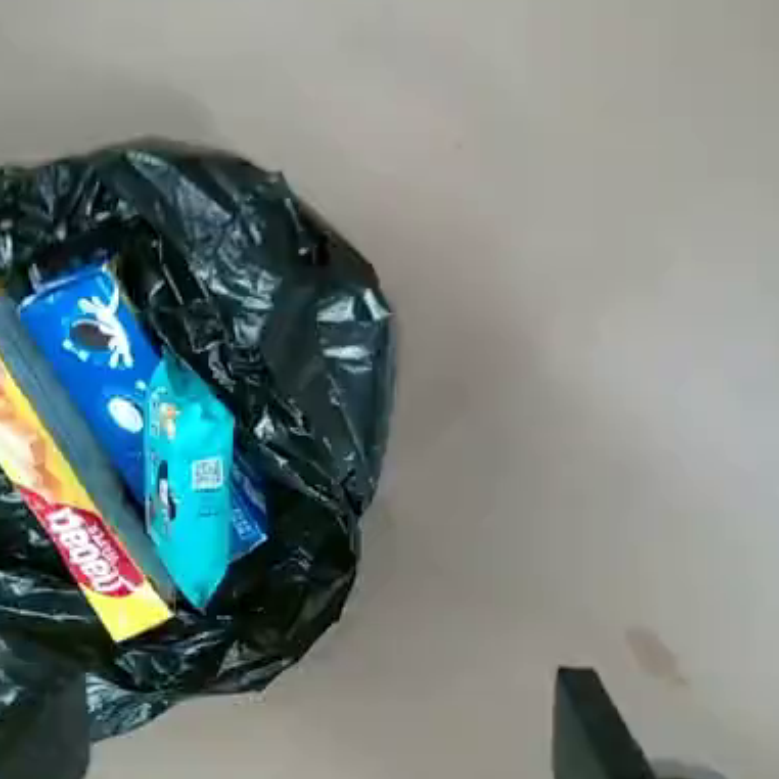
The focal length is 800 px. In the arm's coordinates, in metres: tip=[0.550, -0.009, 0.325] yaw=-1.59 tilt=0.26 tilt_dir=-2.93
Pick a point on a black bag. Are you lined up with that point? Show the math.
Black bag: at (256, 293)
Spot straight below the gripper: (327, 319)
Error right in the picture ≈ -0.031 m
Error up in the picture ≈ 0.027 m
Picture right, in the arm's axes = (cos(yaw), sin(yaw)) = (cos(-1.59), sin(-1.59)) = (-0.019, -1.000)
Picture up, in the arm's axes = (-sin(yaw), cos(yaw)) = (1.000, -0.019)
Move = error right × picture right + error up × picture up = -0.031 × (-0.019, -1.000) + 0.027 × (1.000, -0.019) = (0.028, 0.030) m
Target = tip + move = (0.550, -0.009) + (0.028, 0.030) = (0.578, 0.021) m
Distance to move = √(0.028² + 0.030²) = 0.041 m
Lined up (within 0.02 m)? 0.041 ≥ 0.02, so no
